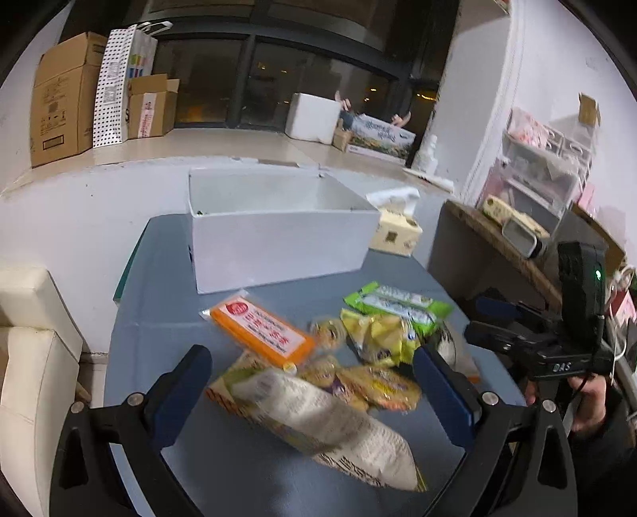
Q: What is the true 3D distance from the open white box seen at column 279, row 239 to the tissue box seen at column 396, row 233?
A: Measured point to point, the open white box seen at column 279, row 239 and the tissue box seen at column 396, row 233 are 29 cm apart.
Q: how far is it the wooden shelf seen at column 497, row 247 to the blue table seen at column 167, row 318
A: Taking depth into account, the wooden shelf seen at column 497, row 247 and the blue table seen at column 167, row 318 are 76 cm apart.
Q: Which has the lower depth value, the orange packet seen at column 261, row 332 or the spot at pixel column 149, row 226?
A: Measured from the camera, the closer of the orange packet seen at column 261, row 332 and the spot at pixel column 149, row 226 is the orange packet seen at column 261, row 332.
